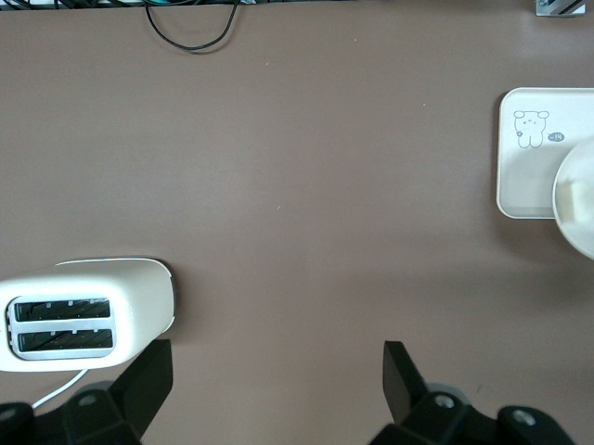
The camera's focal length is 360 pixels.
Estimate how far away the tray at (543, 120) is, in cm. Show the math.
Real span ≈ 22.1 cm
Opposite edges: (545, 88), (545, 218)
Apparent span = 218 - 88 = 130 px
Distance from the camera = focal length · real span / apparent span = 360 · 22.1 / 130 = 61.2 cm
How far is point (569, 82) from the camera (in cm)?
60.8
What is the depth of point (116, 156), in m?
0.617
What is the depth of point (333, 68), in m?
0.608
